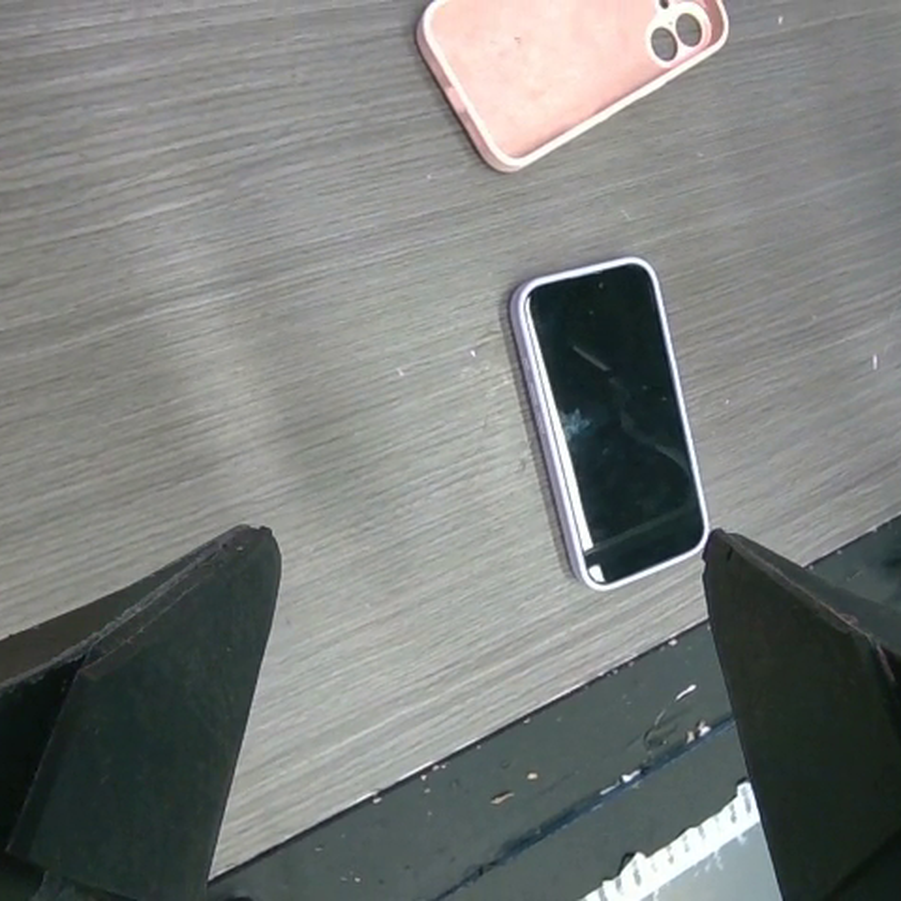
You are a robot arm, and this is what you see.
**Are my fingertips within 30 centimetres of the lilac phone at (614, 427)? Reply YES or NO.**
YES

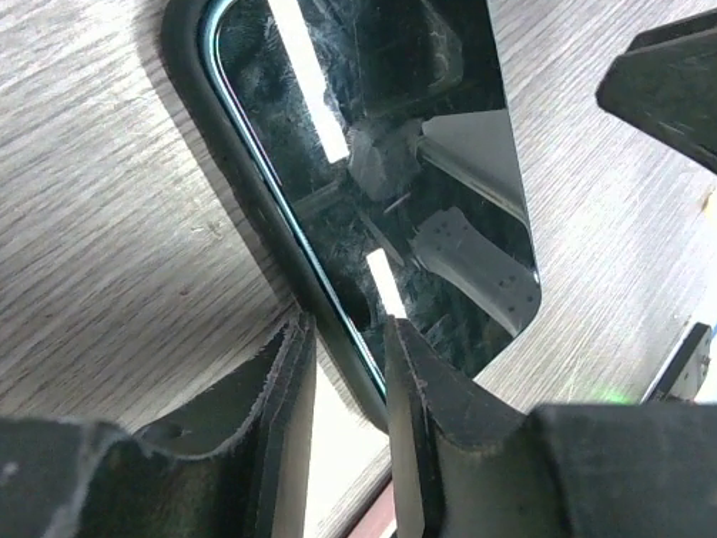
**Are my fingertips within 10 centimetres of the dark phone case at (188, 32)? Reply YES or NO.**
YES

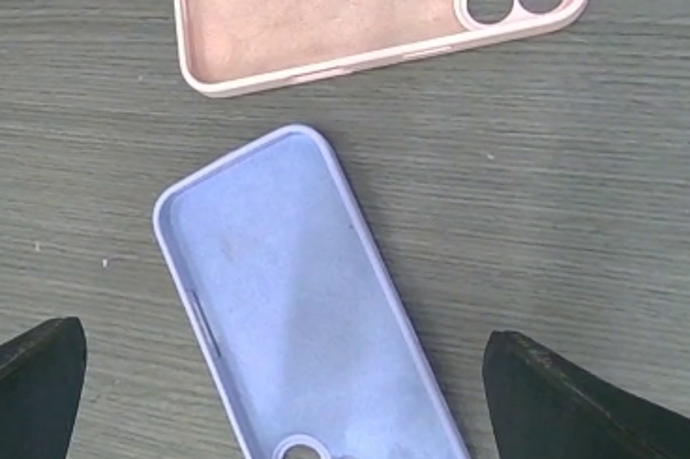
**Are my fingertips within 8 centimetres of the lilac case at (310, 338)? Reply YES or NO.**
NO

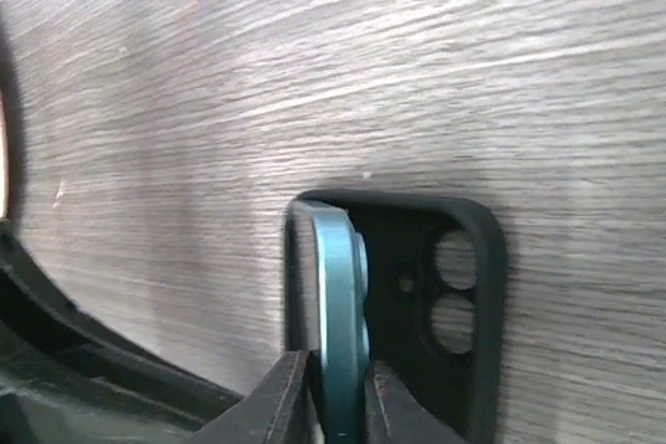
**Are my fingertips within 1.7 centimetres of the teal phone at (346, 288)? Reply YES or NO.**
NO

